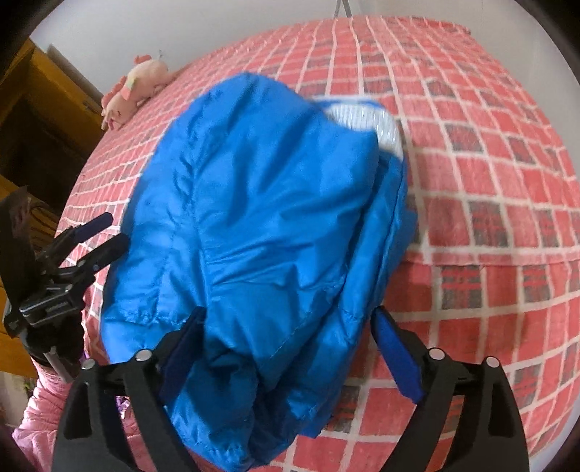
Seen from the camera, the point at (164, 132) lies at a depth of 355 millimetres.
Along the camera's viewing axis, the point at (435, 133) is 179 millimetres out.
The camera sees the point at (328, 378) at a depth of 95 millimetres.
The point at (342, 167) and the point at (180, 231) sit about 99 millimetres from each other.
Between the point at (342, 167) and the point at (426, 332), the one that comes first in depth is the point at (342, 167).
